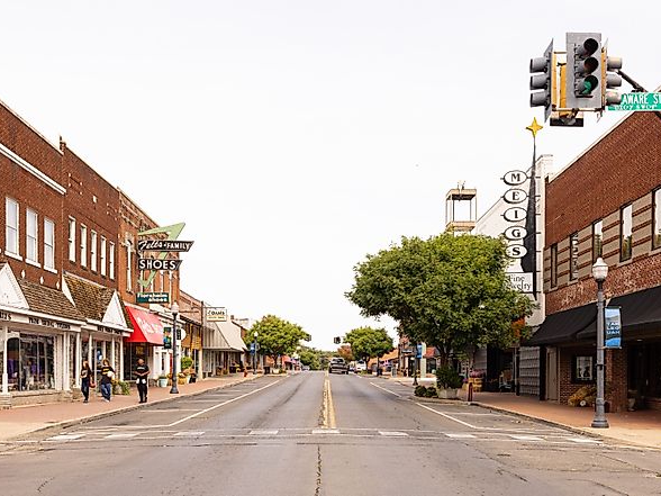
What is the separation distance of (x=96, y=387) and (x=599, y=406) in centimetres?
2500

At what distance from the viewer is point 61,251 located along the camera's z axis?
124ft

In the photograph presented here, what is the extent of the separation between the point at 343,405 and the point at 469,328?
714cm

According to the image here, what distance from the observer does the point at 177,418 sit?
91.4ft

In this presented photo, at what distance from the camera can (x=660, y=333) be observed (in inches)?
1060

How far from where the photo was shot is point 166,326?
203 feet

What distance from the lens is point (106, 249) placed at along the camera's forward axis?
1834 inches

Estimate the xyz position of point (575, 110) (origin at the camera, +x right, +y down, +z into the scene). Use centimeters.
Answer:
(345, -194, 1367)

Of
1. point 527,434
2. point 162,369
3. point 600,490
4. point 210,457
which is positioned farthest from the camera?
point 162,369

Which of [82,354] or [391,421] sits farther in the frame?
[82,354]

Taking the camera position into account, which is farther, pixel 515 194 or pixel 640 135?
pixel 515 194

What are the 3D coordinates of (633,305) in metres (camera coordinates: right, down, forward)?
(9.14, 1.73, 29.29)

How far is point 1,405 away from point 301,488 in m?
20.2

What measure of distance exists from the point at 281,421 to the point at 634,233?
13.1 meters

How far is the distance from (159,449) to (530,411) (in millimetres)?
18604

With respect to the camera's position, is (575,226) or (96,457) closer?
(96,457)

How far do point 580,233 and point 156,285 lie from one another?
29.9 meters

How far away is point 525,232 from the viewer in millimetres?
44652

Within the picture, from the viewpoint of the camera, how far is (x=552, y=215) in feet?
139

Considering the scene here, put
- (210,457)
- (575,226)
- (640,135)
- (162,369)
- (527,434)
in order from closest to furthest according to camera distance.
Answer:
(210,457) < (527,434) < (640,135) < (575,226) < (162,369)

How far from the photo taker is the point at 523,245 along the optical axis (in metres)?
44.8

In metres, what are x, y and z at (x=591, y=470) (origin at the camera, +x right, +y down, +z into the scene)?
(4.17, 3.55, 15.47)

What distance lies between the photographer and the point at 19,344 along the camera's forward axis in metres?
32.2
